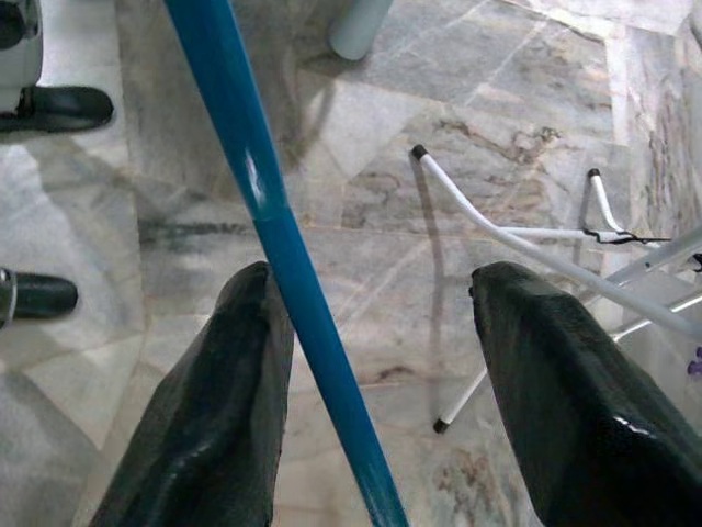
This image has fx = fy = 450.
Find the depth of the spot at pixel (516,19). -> 1.125 meters
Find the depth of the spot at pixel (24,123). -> 0.693 meters
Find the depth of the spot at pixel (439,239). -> 0.986 meters
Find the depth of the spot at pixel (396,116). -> 0.962 meters
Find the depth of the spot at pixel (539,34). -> 1.155 meters
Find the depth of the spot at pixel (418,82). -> 0.991 meters
